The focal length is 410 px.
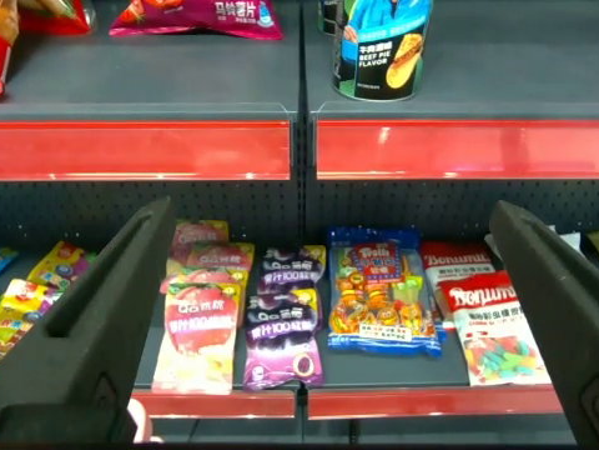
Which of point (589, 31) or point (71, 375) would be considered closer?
point (71, 375)

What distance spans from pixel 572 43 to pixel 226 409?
0.583 meters

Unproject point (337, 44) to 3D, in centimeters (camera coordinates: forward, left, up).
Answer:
(29.4, -2.8, 13.0)

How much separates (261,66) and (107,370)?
307mm

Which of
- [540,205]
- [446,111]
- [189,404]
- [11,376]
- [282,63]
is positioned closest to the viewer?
[11,376]

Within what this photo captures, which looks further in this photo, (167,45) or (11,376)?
(167,45)

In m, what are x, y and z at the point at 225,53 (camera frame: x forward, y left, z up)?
(0.368, 0.066, 0.154)

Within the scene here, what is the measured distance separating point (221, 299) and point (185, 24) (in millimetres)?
379

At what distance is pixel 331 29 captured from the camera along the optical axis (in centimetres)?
39.7

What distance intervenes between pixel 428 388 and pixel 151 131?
1.609ft

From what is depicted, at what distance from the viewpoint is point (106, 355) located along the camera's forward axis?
80 millimetres

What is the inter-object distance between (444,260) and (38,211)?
0.710 m

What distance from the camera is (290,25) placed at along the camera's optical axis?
41.9 cm

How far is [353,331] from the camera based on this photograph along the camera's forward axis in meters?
0.583

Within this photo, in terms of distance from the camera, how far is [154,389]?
21.93 inches

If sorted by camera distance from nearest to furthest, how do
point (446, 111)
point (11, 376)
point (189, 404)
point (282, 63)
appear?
point (11, 376), point (446, 111), point (282, 63), point (189, 404)

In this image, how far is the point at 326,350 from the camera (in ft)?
1.936

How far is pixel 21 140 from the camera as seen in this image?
0.281 m

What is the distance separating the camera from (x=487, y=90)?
0.293 metres

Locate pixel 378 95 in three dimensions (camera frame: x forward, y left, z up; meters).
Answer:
(0.286, -0.056, 0.090)

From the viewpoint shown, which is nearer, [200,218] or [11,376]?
[11,376]

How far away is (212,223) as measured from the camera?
0.732 meters

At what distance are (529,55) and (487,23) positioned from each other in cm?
10.1
